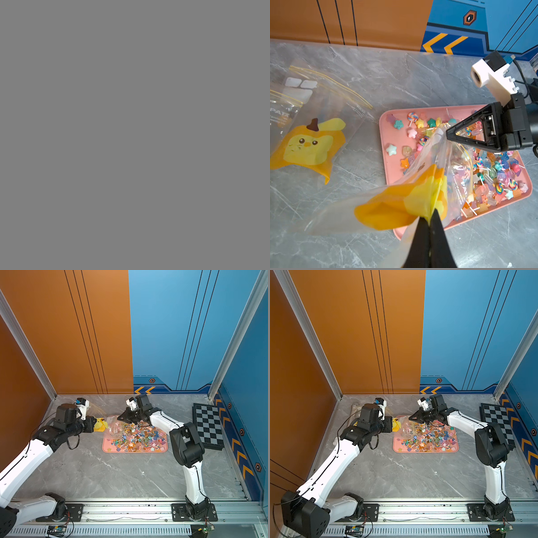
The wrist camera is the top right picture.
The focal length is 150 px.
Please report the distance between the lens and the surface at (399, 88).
From where the picture was taken, the surface at (399, 88) is about 16.9 inches away.
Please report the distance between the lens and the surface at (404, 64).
From where the picture was taken, the surface at (404, 64) is about 18.3 inches away.
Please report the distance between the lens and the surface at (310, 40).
From where the picture was taken, the surface at (310, 40) is about 18.2 inches away.
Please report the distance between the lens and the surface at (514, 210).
From where the picture was taken, the surface at (514, 210) is about 13.4 inches away.
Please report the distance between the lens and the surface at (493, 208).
From where the picture was taken, the surface at (493, 208) is about 12.8 inches away.
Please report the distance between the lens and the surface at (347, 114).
From where the picture was taken, the surface at (347, 114) is about 14.7 inches away.
